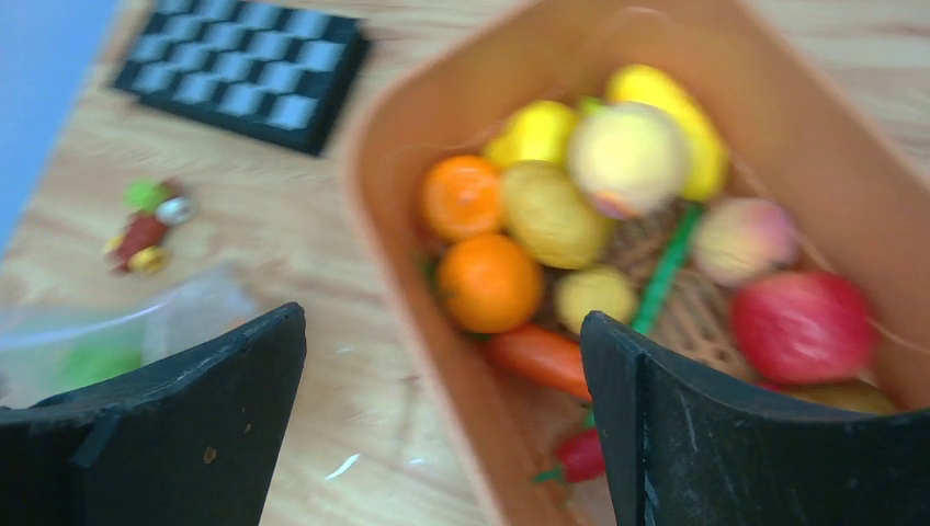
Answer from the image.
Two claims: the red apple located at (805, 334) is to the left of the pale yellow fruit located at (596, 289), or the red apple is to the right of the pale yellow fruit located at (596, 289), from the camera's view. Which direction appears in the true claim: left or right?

right

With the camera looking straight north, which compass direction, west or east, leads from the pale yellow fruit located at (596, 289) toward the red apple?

east

